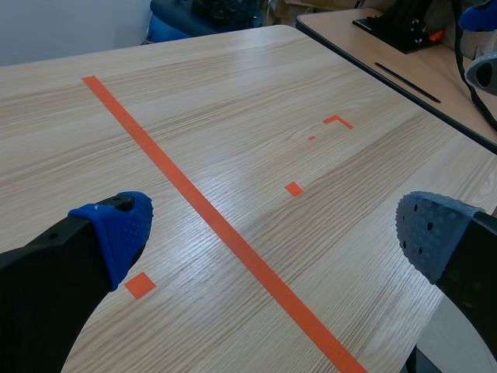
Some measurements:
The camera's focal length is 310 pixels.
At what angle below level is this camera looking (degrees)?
47
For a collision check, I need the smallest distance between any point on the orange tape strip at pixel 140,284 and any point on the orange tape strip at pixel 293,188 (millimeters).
198
